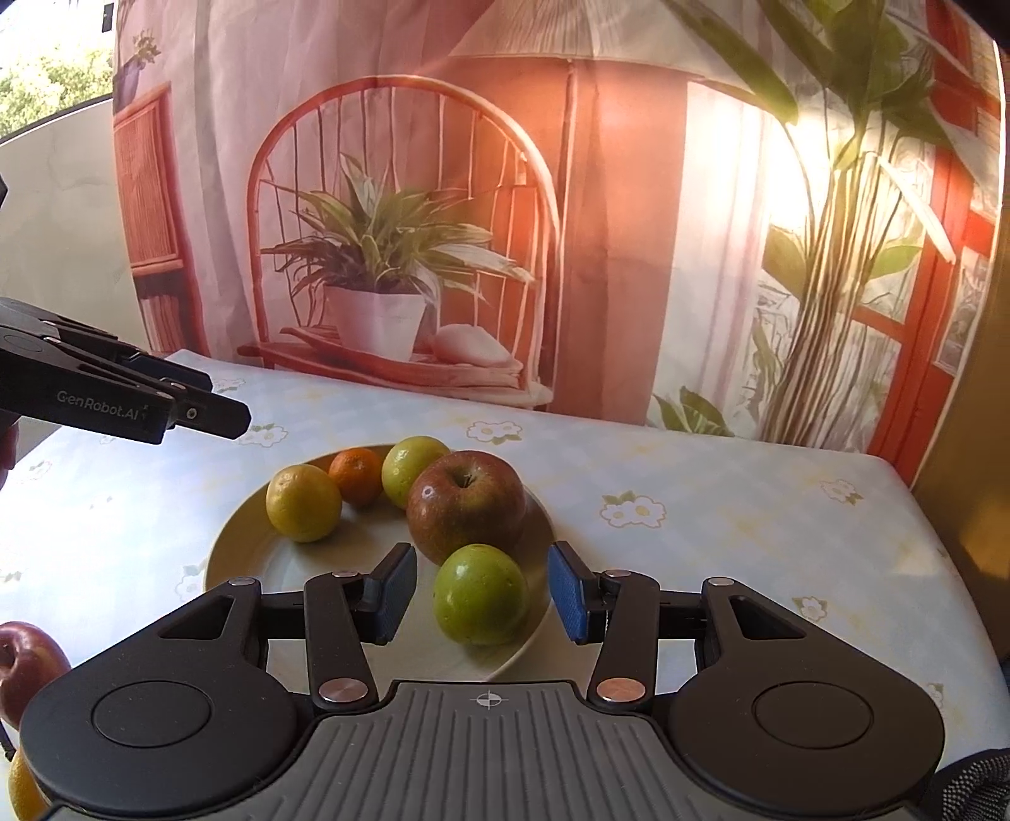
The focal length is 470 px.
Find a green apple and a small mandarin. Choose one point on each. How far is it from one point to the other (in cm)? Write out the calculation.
Green apple: pixel (479, 593), depth ≈ 19.8 cm
Small mandarin: pixel (356, 473), depth ≈ 29.0 cm
Offset in the image plane ≈ 9.1 cm
Depth offset = 29.0 - 19.8 = 9.2 cm
Straight-line distance = sqrt(offset in the image plane^2 + depth offset^2) = sqrt(9.1^2 + 9.2^2) = 12.9 cm
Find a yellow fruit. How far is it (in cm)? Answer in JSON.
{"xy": [303, 501], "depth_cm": 25.6}
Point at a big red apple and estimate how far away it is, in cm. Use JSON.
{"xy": [466, 505], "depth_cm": 23.0}
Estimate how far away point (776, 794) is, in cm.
3.3
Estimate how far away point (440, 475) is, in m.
0.244
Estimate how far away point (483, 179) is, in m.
0.415
